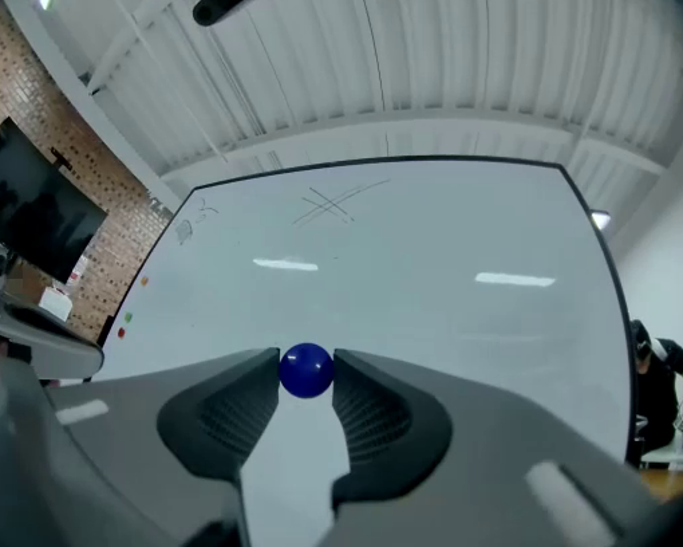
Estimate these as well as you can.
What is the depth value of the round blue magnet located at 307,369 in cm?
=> 10 centimeters
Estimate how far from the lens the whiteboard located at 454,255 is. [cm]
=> 31 centimeters
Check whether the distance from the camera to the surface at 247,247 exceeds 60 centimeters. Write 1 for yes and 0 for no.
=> 0
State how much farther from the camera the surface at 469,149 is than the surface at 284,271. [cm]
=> 107 centimeters
